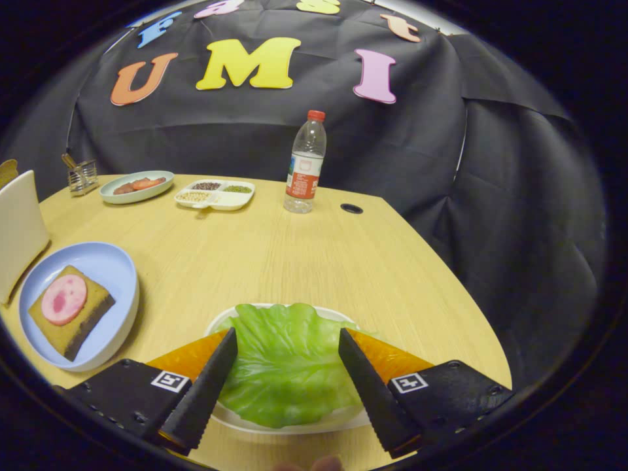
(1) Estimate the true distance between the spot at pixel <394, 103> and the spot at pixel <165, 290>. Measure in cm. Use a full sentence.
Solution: Going straight from the spot at pixel <394, 103> to the spot at pixel <165, 290> covers 89.0 centimetres.
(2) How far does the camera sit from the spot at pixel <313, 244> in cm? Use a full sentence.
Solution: The photo places the spot at pixel <313, 244> at a depth of 34.4 centimetres.
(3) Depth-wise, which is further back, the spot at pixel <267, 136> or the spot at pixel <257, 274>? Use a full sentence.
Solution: Between the spot at pixel <267, 136> and the spot at pixel <257, 274>, the greater distance from the camera belongs to the spot at pixel <267, 136>.
